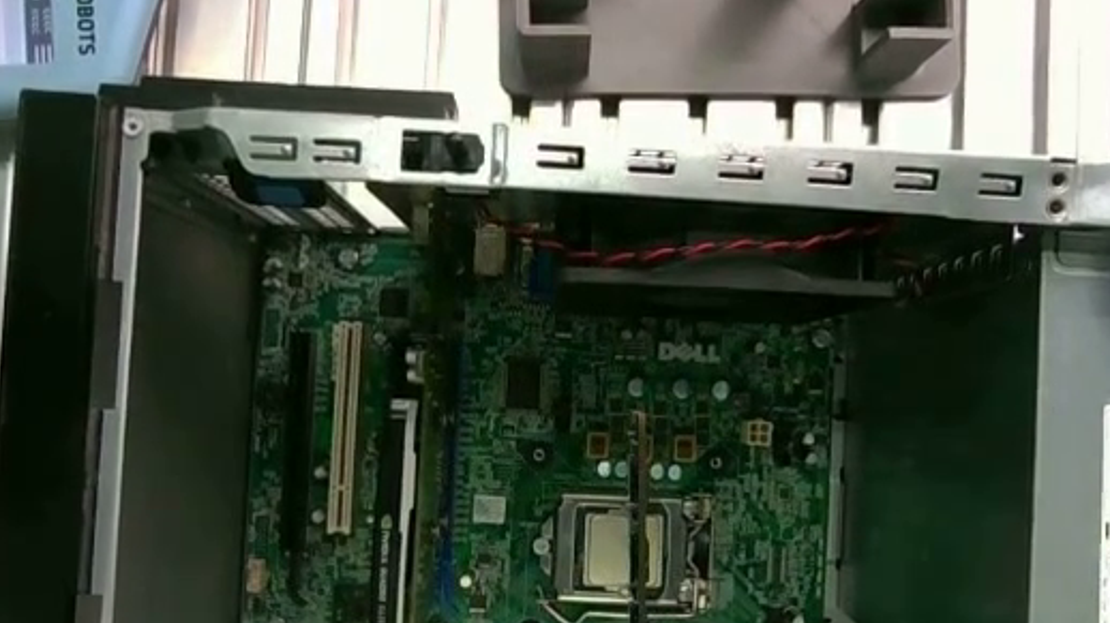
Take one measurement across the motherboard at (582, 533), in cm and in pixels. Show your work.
True size ≈ 24.2 cm
Endpoints: (247, 525), (823, 540)
Size in pixels = √((823 - 247)² + (540 - 525)²) = 576 px
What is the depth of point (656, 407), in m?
0.36
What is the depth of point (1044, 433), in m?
0.22
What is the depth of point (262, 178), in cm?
20.4
